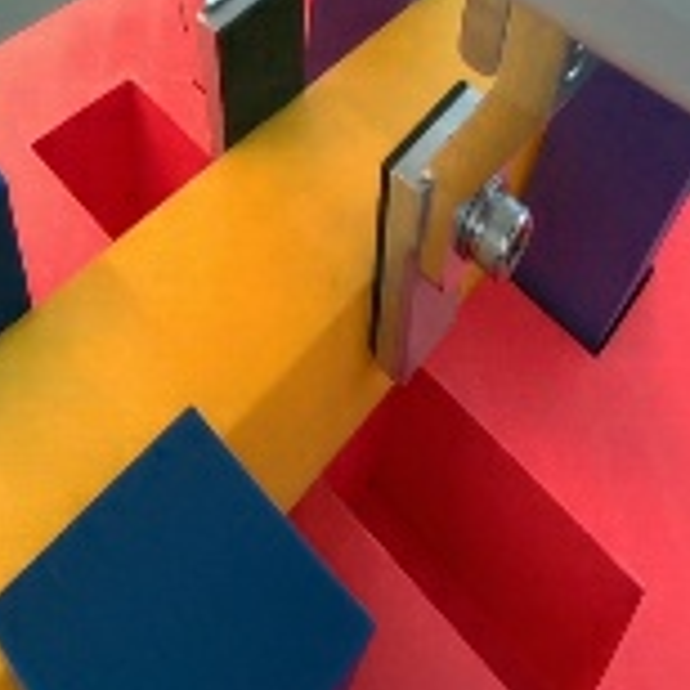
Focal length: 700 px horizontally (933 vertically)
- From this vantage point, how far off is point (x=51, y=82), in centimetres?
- about 19.3 centimetres
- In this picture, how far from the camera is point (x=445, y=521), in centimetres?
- about 18.4 centimetres
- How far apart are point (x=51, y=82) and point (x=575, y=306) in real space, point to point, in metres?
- about 0.147 metres
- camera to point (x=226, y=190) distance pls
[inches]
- about 5.2 inches
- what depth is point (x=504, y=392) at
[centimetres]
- about 16.6 centimetres
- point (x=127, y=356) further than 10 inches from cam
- no
